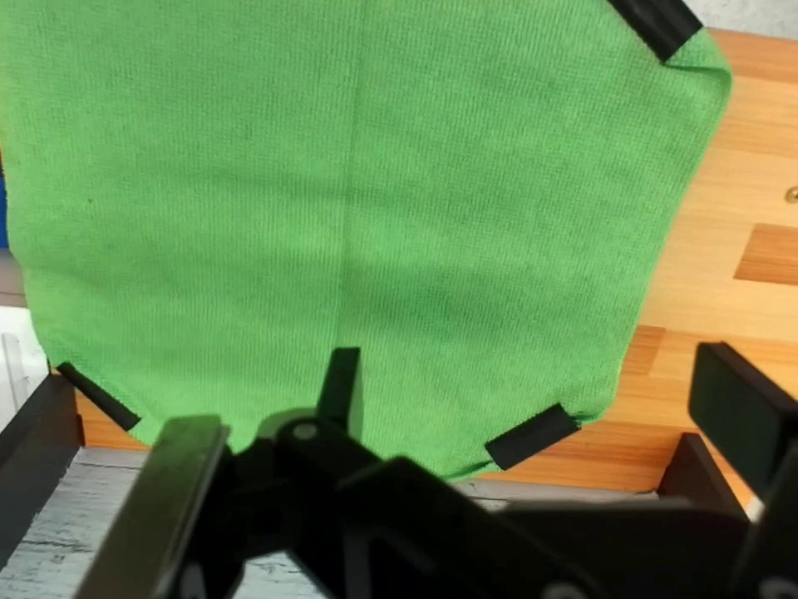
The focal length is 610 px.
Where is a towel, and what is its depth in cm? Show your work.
Location: (311, 207)
Edge pixels: (9, 240), (665, 240)
Span in the image = 665 - 9 = 656 px
Real span ≈ 30.8 cm
Depth = focal length * real span / span in the image = 610 * 30.8 / 656 = 28.6 cm
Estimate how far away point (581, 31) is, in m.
0.246
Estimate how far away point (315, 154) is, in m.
0.268
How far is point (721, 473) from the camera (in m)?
0.314
